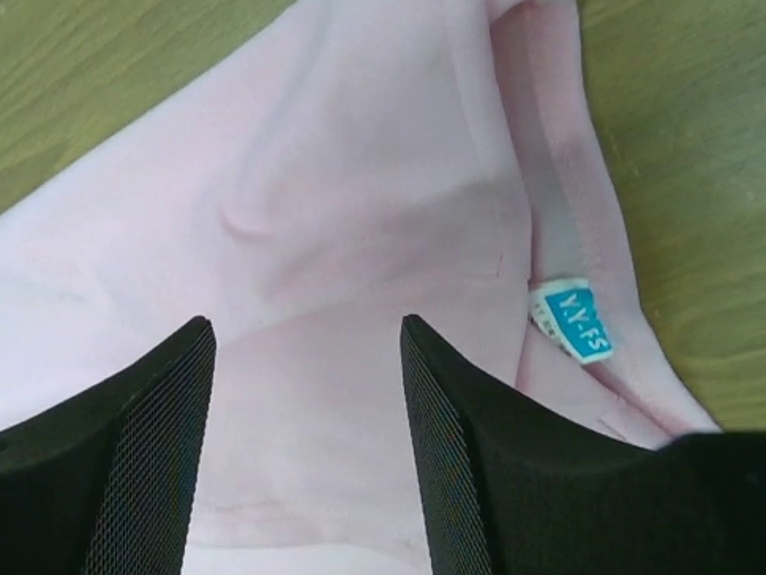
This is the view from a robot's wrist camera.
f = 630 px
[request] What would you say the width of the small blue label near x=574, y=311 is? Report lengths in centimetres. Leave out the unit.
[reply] 1.1
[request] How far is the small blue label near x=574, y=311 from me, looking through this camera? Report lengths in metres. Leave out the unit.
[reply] 0.171
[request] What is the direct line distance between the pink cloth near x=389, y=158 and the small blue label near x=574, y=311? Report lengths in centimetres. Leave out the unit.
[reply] 6.6
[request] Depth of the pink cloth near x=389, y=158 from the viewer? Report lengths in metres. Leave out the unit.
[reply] 0.171
